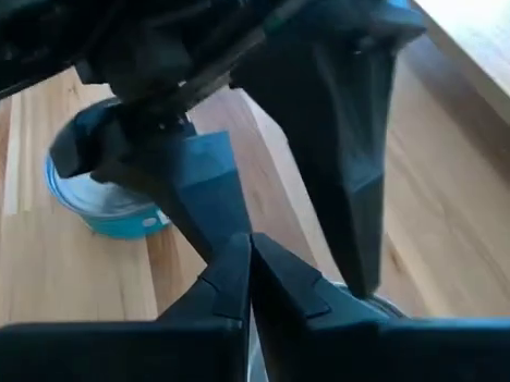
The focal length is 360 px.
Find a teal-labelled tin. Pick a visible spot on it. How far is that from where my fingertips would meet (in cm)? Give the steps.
Where the fingertips would meet: pixel (254, 247), depth ≈ 10.9 cm
Teal-labelled tin: pixel (121, 214), depth ≈ 18.0 cm
Forward = object depth − fingertip depth = 18.0 − 10.9 = 7.1 cm
Right of the fingertips ≈ -6.1 cm
Down from the fingertips ≈ -0.4 cm
Total distance = √(forward² + right² + down²) = √(7.1² + (-6.1)² + (-0.4)²) = 9.4 cm
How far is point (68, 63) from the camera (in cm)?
10.7
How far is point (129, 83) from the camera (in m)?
0.105
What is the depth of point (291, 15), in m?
0.089
